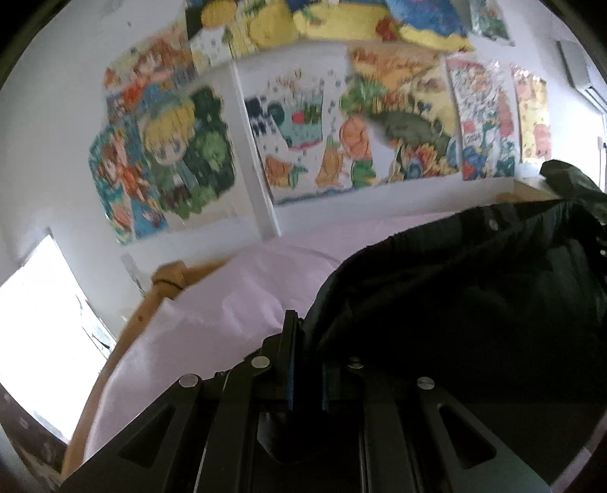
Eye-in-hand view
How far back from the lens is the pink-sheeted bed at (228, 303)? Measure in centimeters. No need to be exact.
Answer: 37 cm
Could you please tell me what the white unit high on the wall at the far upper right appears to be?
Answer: It appears to be an air conditioner.
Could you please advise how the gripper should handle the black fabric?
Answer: Please grip it firmly near an edge and move it slowly so that it doesn't slip or bunch up.
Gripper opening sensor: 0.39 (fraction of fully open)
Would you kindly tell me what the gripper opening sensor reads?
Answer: 0.39 of fully open
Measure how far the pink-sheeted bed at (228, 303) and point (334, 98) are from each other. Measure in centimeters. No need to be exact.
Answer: 49 cm
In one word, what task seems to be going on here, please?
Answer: Folding
